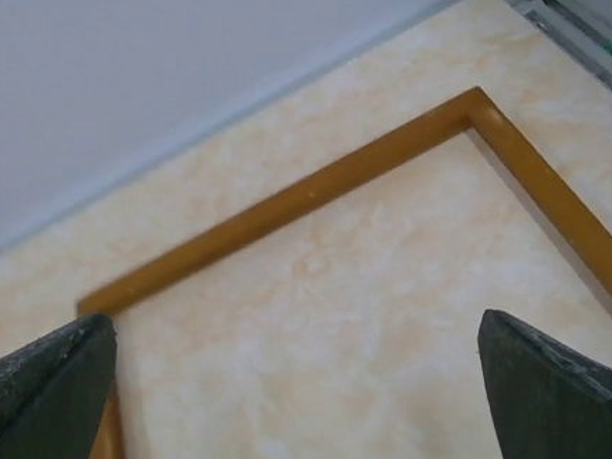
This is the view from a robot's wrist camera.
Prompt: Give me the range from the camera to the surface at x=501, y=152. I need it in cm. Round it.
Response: ~40 centimetres

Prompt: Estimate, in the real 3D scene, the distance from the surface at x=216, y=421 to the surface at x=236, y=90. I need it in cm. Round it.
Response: ~30 centimetres

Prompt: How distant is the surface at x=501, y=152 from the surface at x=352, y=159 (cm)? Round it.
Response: ~10 centimetres

